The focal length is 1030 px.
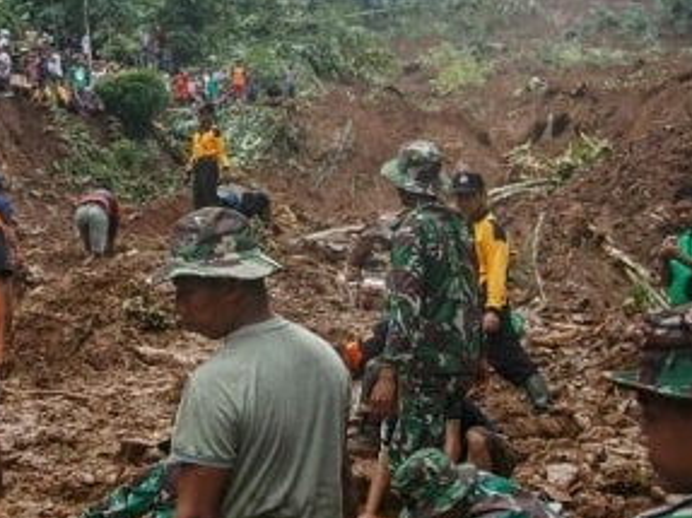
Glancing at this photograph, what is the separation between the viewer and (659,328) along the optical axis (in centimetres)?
167

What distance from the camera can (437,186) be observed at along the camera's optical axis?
178 inches

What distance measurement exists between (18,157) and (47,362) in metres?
8.50

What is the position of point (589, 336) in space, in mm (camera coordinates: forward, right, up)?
(9275, 2070, -674)

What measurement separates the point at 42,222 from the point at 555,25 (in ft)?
89.8

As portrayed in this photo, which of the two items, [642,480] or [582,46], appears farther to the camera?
[582,46]

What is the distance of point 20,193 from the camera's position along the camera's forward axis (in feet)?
48.2

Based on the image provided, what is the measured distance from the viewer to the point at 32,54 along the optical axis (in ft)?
59.3

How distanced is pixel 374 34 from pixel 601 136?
18046 mm

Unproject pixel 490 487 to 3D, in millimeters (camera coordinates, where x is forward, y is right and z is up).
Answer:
(3703, 500, -807)

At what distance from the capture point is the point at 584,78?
2418 centimetres

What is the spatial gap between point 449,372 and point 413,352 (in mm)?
179

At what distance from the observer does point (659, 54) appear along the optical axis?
28.5m

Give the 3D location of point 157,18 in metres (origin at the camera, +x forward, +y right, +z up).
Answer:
(24.64, -4.54, 5.81)

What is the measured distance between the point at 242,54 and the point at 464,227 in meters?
21.2

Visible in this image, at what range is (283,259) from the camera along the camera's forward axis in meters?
12.4

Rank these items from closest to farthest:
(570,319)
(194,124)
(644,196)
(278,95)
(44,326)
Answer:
(44,326)
(570,319)
(644,196)
(194,124)
(278,95)

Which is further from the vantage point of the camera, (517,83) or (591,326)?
(517,83)

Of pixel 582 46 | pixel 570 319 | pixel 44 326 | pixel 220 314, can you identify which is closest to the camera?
pixel 220 314

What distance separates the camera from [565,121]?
64.9ft

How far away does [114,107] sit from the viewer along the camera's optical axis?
716 inches

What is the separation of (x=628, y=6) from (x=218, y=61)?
19.2 m

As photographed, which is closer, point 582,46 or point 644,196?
point 644,196
